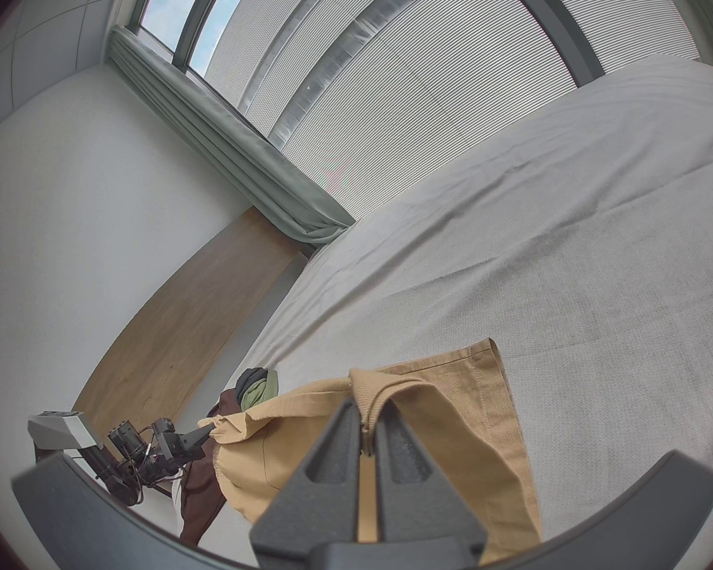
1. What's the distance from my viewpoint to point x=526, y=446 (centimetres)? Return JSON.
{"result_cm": 11.0}
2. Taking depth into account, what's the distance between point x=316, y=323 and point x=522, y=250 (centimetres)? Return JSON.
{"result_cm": 45.1}
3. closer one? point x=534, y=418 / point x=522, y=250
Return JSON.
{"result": "point x=534, y=418"}
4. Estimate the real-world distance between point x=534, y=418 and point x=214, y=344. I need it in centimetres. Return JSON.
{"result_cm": 106.8}
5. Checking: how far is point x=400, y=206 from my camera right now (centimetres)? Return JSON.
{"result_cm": 75.8}
